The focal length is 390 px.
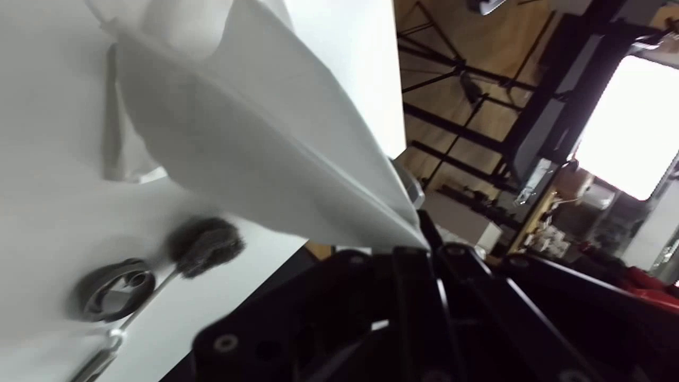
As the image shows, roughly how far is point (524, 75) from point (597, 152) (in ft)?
7.01

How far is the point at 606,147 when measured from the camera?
122.7 centimetres

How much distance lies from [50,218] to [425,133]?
2350 mm

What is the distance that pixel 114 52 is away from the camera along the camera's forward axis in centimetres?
38.0

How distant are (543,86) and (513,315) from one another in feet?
5.01

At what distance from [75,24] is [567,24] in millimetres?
3538

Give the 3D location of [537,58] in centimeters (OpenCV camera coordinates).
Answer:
(157.9, -108.5, 313.8)

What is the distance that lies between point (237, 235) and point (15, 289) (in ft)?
0.80

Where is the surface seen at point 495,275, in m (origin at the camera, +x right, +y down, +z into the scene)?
(0.043, 0.023, 0.108)

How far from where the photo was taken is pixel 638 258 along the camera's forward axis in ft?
11.13

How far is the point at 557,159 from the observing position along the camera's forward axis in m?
0.74

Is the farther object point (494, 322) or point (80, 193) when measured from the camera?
point (80, 193)

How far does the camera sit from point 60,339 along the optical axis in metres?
0.48

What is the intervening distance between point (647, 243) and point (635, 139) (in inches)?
113.42

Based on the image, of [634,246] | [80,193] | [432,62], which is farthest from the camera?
[634,246]

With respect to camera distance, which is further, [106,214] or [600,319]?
[106,214]

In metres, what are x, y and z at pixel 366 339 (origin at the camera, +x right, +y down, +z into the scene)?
(0.006, 0.035, 0.092)

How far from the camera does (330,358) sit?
0.369ft

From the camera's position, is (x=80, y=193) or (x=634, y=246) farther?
(x=634, y=246)

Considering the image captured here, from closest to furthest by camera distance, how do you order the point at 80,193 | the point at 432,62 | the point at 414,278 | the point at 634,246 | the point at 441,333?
the point at 441,333 → the point at 414,278 → the point at 80,193 → the point at 432,62 → the point at 634,246

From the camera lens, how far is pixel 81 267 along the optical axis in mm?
458

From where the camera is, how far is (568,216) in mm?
3145

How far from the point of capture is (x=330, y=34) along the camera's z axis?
21.74 inches
